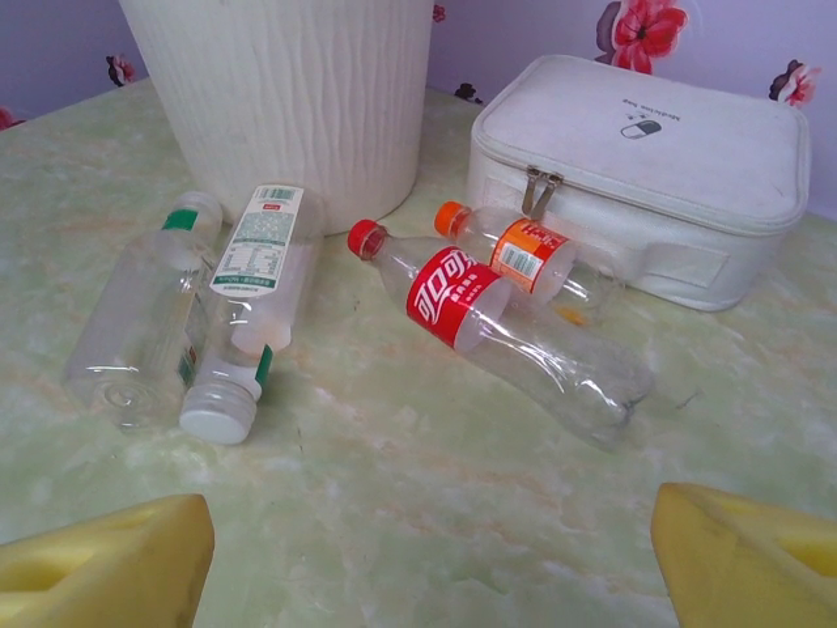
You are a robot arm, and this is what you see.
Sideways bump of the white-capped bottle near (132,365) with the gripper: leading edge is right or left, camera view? left
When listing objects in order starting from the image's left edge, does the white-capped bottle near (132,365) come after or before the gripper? before
